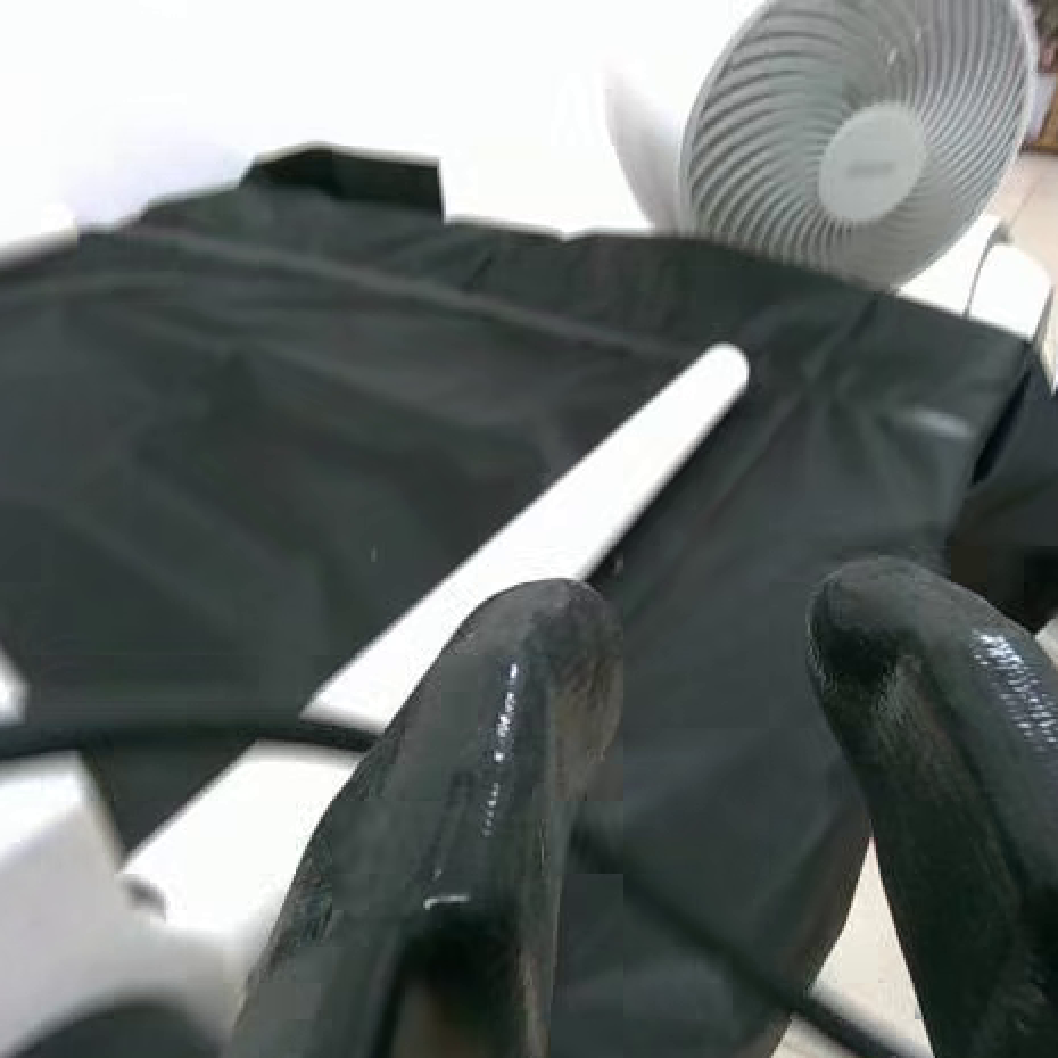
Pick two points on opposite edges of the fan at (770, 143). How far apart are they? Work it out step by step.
True size: about 27.8 cm
Edge pixels: (615, 143), (1020, 143)
Size in the image = 1020 - 615 = 405 px
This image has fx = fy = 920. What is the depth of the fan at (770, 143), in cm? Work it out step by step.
Distance from the camera = focal length * true size / size in the image = 920 * 27.8 / 405 = 63.2 cm
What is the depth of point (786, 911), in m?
0.235
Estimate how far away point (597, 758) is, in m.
0.102
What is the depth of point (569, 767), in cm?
8.5
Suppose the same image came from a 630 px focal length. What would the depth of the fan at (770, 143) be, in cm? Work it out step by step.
Distance from the camera = focal length * true size / size in the image = 630 * 27.8 / 405 = 43.2 cm
